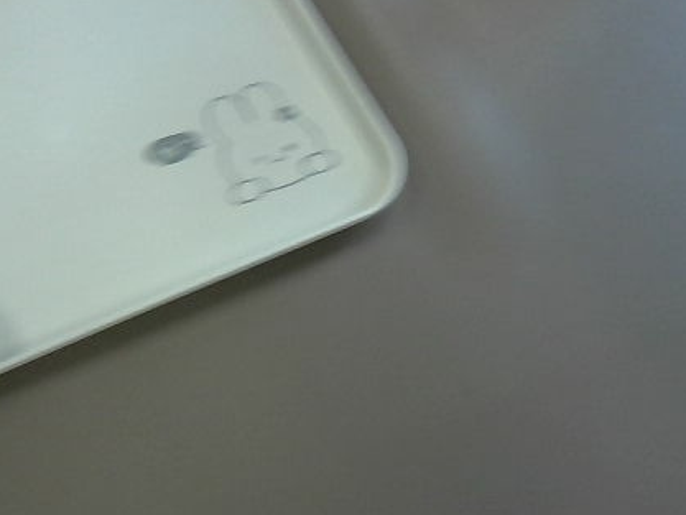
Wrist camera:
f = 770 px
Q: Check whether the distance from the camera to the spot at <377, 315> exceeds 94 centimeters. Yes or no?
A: no
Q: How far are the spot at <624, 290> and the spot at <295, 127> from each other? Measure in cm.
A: I get 19.3 centimeters.
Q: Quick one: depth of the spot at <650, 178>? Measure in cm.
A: Maybe 42.0 centimeters.
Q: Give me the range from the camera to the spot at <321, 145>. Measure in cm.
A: Depth: 41.4 centimeters.
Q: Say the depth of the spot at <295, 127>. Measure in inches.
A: 16.4 inches.
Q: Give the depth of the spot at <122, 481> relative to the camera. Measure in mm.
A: About 351 millimeters from the camera.
